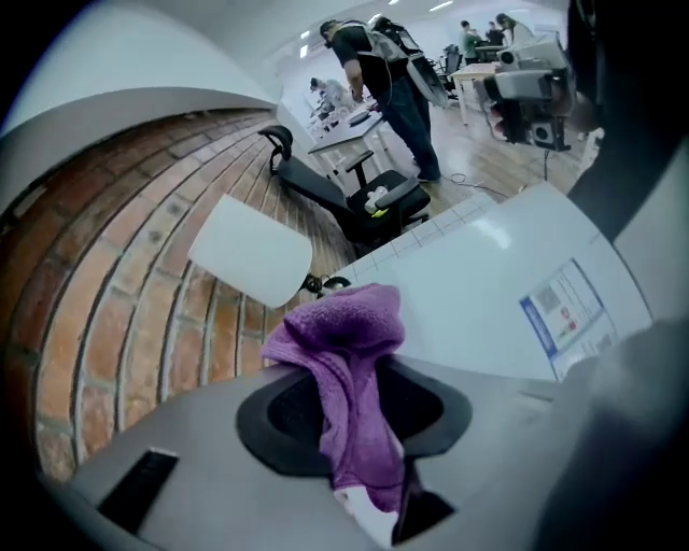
Can the camera see the cloth right now?
yes
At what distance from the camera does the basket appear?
I can't spot any basket.
Find out if the spot at (382, 343) is farther than 190 mm from the camera
no
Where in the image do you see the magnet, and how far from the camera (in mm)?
I can't spot any magnet.
